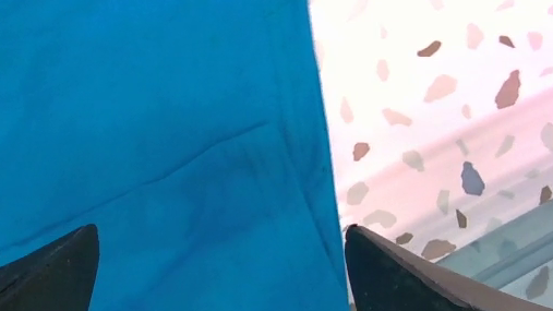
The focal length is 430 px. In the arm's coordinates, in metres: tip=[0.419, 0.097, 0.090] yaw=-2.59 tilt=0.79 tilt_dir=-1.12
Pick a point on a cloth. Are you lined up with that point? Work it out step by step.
Cloth: pixel (110, 72)
Going straight down, the gripper lands at: (206, 206)
Offset right in the image ≈ -0.047 m
Offset up in the image ≈ 0.068 m
Image right, in the arm's axes = (cos(yaw), sin(yaw)) = (cos(-2.59), sin(-2.59)) = (-0.852, -0.524)
Image up, in the arm's axes = (-sin(yaw), cos(yaw)) = (0.524, -0.852)
Move = offset right × image right + offset up × image up = -0.047 × (-0.852, -0.524) + 0.068 × (0.524, -0.852) = (0.076, -0.033) m
Goal = tip + move = (0.419, 0.097) + (0.076, -0.033) = (0.495, 0.064) m
Distance to move = √(0.076² + (-0.033)²) = 0.083 m
Lined up (within 0.02 m)? 0.083 ≥ 0.02, so no
